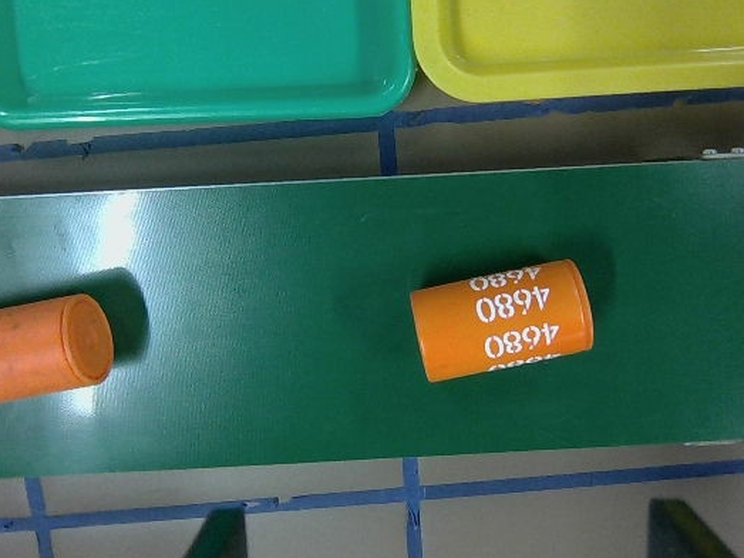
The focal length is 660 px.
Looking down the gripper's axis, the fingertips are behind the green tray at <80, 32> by 24 cm.
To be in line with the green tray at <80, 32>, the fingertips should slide 19 cm to the left.
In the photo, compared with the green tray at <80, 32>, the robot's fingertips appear lower.
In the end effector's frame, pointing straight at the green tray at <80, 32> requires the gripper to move up.
